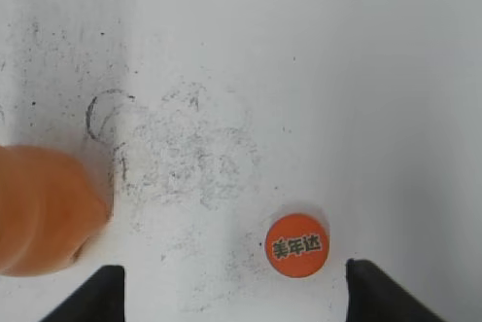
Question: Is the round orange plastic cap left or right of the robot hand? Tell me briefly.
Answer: Looks like right.

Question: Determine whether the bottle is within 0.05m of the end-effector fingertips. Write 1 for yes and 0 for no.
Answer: 0

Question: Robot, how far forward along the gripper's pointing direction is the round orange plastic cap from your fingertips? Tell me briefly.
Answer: 0.086m or so.

